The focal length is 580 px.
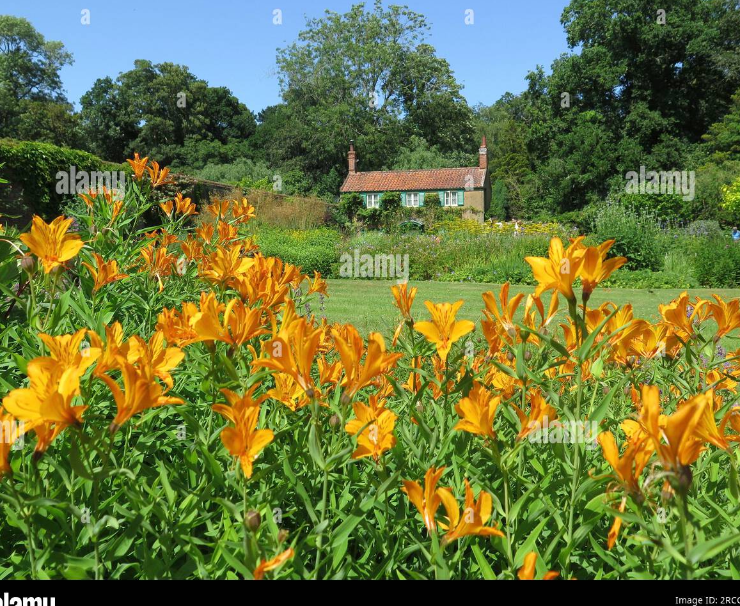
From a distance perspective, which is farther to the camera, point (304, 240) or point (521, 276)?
point (304, 240)

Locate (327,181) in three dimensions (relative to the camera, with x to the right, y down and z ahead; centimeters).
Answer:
(-294, -833, 3953)

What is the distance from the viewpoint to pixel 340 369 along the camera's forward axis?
1133mm

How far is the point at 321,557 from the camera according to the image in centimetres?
90

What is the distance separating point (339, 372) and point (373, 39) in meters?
42.6

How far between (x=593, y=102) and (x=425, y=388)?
120 ft

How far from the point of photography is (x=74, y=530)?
837 millimetres

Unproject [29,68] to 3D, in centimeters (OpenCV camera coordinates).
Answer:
(-2621, -1804, 4435)

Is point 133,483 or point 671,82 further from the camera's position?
point 671,82

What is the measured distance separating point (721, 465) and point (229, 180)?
117ft

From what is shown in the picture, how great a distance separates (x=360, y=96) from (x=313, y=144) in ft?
15.4

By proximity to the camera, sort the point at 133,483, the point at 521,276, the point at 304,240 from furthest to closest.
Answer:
the point at 304,240 → the point at 521,276 → the point at 133,483

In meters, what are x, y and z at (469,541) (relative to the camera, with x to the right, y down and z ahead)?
(0.15, 0.36, 0.88)

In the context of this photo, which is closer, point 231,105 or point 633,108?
point 633,108

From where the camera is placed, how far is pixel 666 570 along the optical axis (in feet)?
2.72

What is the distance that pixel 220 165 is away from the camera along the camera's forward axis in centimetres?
3742

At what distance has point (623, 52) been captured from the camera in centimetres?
3240

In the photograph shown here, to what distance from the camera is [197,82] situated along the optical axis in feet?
147

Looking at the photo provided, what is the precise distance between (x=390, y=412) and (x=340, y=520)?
0.75ft

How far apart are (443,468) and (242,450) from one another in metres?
0.29

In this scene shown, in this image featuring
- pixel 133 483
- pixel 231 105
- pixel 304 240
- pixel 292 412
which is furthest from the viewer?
pixel 231 105

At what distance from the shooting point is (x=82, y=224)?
2.27 metres

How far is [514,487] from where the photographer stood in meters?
1.07
